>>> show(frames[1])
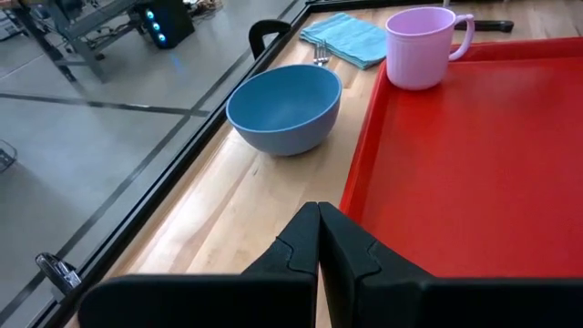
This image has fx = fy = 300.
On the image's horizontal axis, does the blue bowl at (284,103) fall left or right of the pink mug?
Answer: left
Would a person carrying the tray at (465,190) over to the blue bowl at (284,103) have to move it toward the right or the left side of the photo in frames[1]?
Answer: left
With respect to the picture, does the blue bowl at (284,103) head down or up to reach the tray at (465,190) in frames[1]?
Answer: down
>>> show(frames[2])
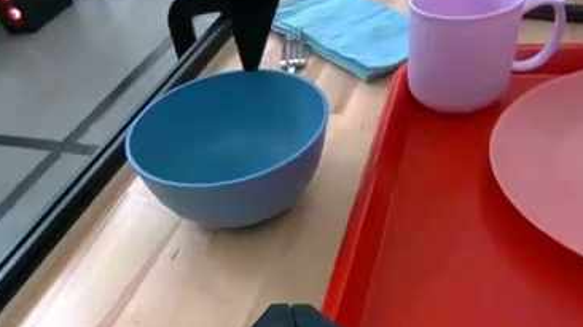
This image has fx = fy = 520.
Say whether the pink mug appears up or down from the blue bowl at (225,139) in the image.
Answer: up
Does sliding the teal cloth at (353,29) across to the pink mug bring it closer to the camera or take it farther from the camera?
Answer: closer
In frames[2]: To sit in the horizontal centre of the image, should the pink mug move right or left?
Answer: left
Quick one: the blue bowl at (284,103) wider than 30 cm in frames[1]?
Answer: no
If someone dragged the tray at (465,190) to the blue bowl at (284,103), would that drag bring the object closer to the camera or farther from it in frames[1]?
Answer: farther
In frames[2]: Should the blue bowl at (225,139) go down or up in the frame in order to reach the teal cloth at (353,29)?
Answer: up
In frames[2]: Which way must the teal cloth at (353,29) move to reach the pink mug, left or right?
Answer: right
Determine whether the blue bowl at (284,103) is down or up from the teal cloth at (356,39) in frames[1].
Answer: down
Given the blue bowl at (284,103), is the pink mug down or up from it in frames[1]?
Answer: up
